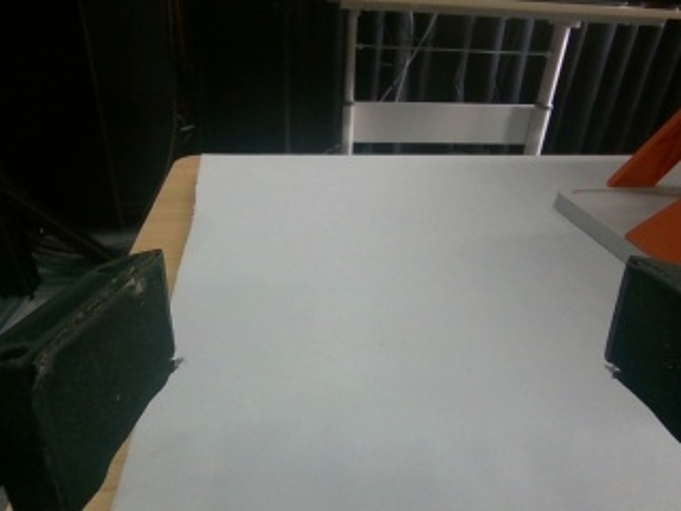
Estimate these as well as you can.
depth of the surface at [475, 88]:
122.1 cm
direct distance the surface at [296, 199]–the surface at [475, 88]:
104.7 cm
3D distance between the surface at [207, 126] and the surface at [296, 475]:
109.6 cm
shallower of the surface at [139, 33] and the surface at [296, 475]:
the surface at [296, 475]
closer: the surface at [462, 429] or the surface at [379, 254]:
the surface at [462, 429]
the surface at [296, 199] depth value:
33.8 cm
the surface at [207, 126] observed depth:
112.5 cm
